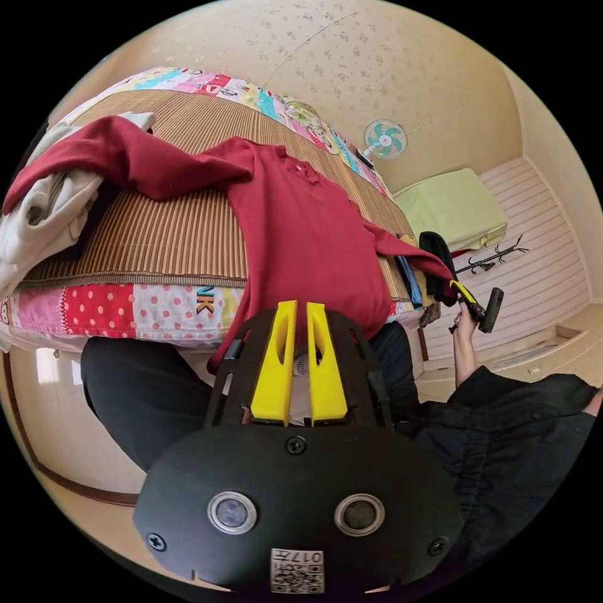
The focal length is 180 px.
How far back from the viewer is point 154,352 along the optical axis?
0.675 ft

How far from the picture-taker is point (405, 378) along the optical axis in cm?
52.2

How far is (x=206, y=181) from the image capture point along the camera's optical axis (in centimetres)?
23.5

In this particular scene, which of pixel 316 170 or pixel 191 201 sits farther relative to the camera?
pixel 316 170

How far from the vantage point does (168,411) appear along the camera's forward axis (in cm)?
15.3

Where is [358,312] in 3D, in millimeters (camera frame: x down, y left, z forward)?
(9, -142, 451)

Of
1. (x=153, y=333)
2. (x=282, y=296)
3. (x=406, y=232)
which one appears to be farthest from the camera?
(x=406, y=232)

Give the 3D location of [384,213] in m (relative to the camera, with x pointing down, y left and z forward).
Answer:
(-0.602, -0.509, 0.960)

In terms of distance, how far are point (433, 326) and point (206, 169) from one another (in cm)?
318.1

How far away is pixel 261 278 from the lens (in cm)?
26.7

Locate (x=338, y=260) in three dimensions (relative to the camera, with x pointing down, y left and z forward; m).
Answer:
(-0.125, -0.087, 0.439)

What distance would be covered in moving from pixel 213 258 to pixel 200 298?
0.219ft

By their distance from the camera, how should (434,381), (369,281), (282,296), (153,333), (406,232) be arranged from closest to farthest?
1. (153,333)
2. (282,296)
3. (369,281)
4. (406,232)
5. (434,381)

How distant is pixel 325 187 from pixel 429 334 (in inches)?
114.96

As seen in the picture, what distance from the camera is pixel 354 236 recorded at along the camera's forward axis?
530mm

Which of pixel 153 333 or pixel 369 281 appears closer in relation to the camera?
pixel 153 333

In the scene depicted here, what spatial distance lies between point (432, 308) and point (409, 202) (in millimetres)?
1988

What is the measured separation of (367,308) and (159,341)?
48.3 centimetres

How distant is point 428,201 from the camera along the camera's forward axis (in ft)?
5.897

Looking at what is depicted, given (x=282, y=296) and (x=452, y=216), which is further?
(x=452, y=216)

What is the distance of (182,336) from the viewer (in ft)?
0.751

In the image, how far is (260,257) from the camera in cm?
27.2

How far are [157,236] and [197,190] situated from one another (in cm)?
13.3
